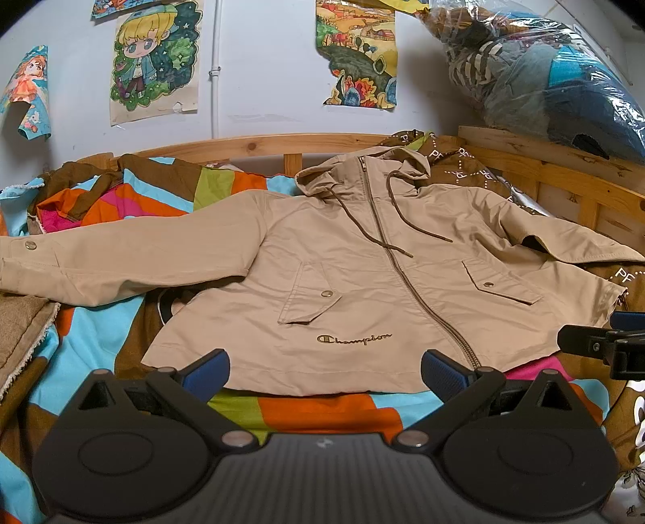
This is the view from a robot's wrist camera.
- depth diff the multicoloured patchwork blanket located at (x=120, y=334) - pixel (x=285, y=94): -0.468 metres.
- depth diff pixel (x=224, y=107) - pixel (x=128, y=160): 0.210 metres.
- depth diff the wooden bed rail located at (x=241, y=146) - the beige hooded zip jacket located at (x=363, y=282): 0.253 metres.
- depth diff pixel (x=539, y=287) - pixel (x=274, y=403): 0.152 metres.
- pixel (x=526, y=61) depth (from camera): 0.437 metres.
